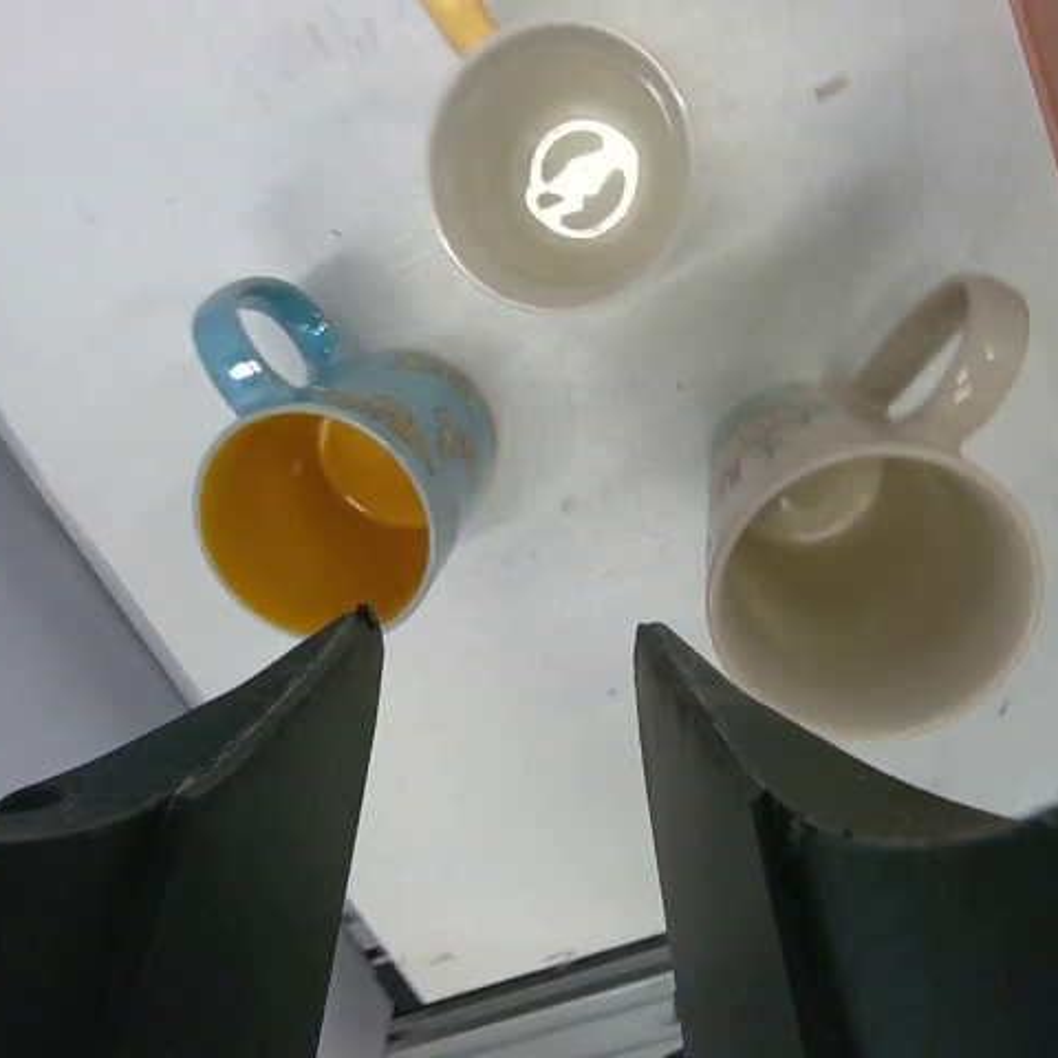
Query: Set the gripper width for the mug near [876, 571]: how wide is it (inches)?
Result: 3.3 inches
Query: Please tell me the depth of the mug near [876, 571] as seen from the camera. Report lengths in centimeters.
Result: 33.9 centimeters
